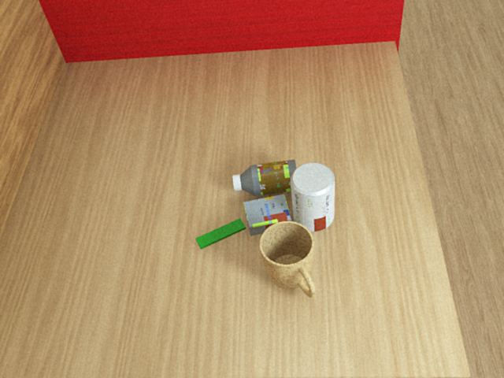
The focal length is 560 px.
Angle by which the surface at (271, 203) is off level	0°
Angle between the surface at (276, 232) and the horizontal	88°
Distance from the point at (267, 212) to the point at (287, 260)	97 mm
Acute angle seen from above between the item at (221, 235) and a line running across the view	26°
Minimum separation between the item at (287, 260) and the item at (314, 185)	44 mm
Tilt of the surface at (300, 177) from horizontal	0°
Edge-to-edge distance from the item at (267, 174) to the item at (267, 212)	11 mm
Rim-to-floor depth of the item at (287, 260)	84 mm
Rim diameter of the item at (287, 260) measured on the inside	80 mm
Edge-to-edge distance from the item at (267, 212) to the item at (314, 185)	7 mm
